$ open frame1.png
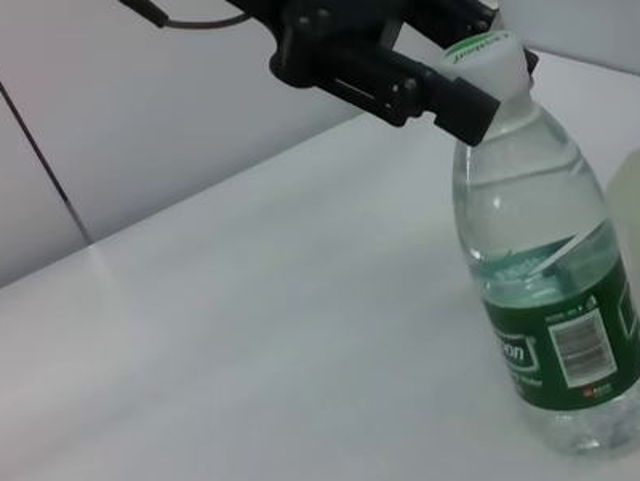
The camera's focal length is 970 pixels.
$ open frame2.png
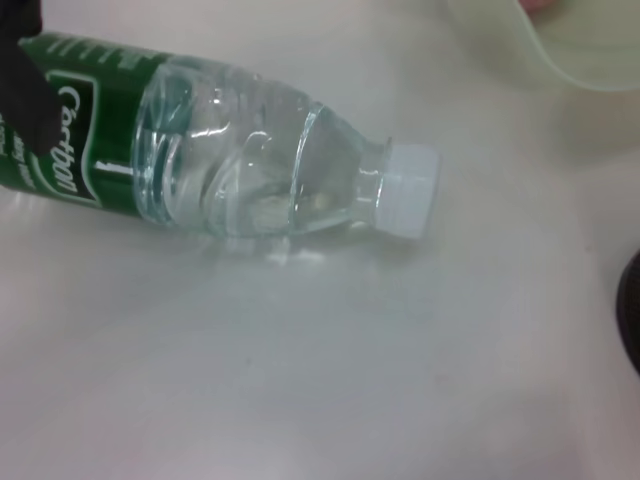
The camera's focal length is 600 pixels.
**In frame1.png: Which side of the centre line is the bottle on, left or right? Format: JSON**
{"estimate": "right"}

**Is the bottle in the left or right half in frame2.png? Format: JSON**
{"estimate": "left"}

